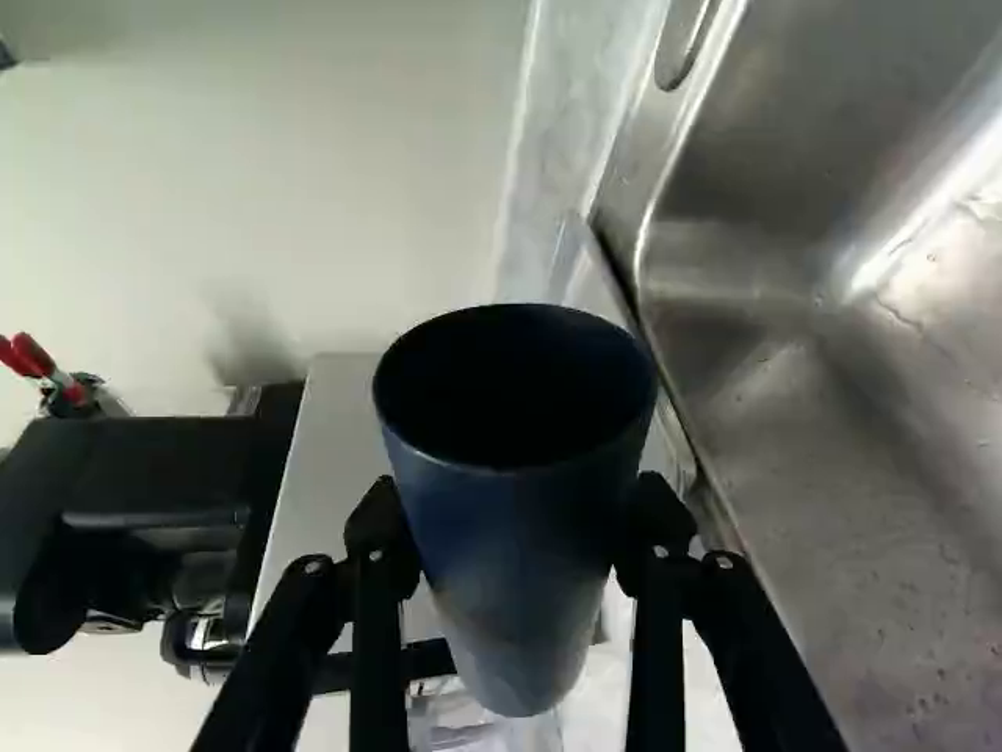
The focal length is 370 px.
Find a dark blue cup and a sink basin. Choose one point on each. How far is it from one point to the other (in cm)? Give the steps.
Dark blue cup: at (517, 408), depth ≈ 16.7 cm
Sink basin: at (799, 210), depth ≈ 30.0 cm
Gap in the image plane ≈ 27.8 cm
Depth gap = 30.0 - 16.7 = 13.3 cm
Straight-line distance = sqrt(gap in the image plane^2 + depth gap^2) = sqrt(27.8^2 + 13.3^2) = 30.8 cm
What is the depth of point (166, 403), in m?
0.614
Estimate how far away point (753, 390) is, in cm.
28.8
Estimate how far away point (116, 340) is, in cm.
52.9
